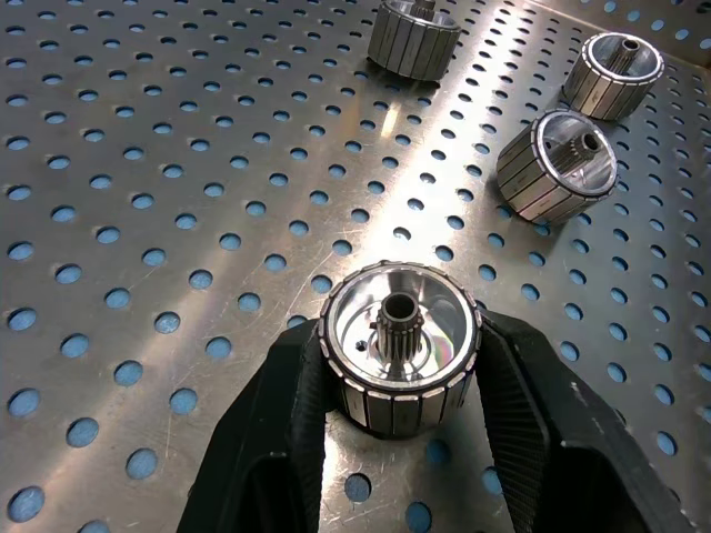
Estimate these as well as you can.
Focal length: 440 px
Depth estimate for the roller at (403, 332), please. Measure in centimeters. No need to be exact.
9cm from the camera.
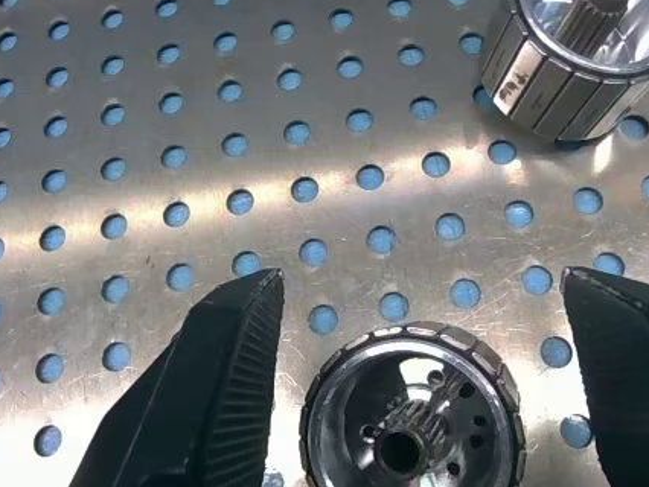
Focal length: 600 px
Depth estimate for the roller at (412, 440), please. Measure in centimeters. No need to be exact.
12cm from the camera.
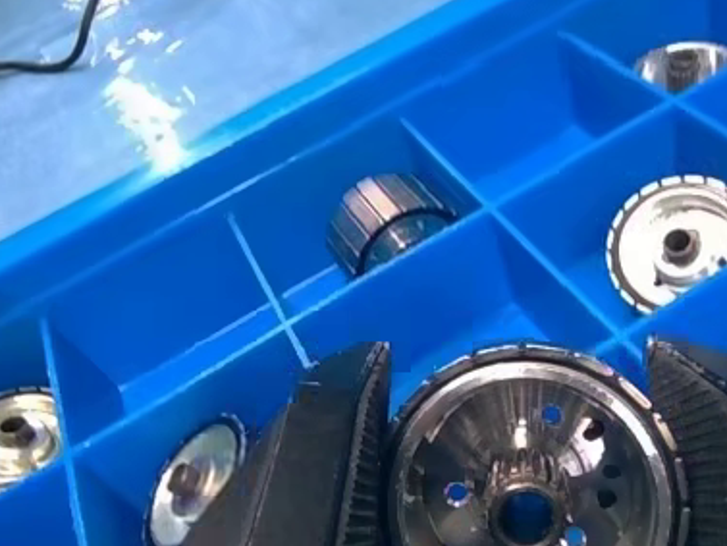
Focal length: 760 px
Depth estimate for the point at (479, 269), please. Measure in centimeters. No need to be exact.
19cm from the camera.
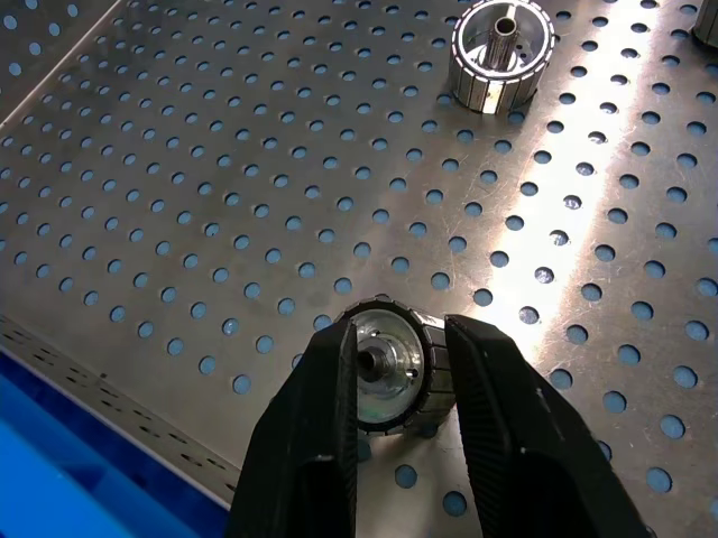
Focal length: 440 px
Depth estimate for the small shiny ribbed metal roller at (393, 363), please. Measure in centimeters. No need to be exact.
11cm from the camera.
